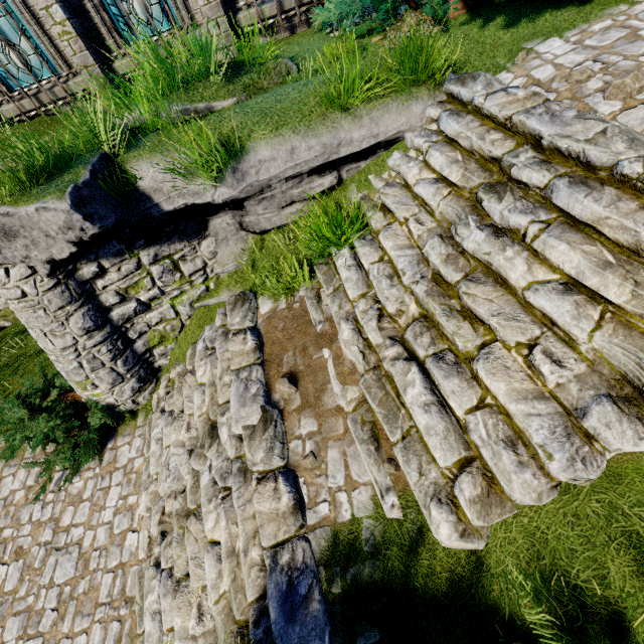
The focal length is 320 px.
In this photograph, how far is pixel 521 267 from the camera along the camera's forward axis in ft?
9.51

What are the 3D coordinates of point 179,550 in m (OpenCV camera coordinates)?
(-1.89, 3.04, 4.27)

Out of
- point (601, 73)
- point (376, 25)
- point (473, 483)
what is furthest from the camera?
point (376, 25)

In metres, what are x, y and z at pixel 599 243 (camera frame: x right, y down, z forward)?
(2.25, -0.64, 2.62)

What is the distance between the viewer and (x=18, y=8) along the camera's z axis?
6.54 m

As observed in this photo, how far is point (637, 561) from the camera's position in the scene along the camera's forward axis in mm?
2004

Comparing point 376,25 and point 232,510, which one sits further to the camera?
point 376,25

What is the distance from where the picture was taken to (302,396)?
13.6 ft

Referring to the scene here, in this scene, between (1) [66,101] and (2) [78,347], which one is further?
(1) [66,101]

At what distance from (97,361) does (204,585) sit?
4346 mm

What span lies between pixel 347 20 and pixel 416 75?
120 inches

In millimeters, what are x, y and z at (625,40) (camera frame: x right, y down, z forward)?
(3257, -3020, 3457)

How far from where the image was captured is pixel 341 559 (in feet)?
9.87

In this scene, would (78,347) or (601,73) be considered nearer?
(601,73)

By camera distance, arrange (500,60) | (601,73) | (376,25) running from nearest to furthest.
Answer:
(601,73) → (500,60) → (376,25)

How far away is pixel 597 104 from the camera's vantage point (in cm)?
309

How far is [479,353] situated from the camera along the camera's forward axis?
2900 millimetres

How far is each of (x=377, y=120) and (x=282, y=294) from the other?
111 inches

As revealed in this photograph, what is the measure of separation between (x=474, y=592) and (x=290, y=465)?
2013 mm

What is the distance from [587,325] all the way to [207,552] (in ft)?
15.0

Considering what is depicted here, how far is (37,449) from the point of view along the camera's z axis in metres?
7.04

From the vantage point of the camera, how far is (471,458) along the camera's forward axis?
9.23 feet

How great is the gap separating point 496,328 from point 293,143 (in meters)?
3.58
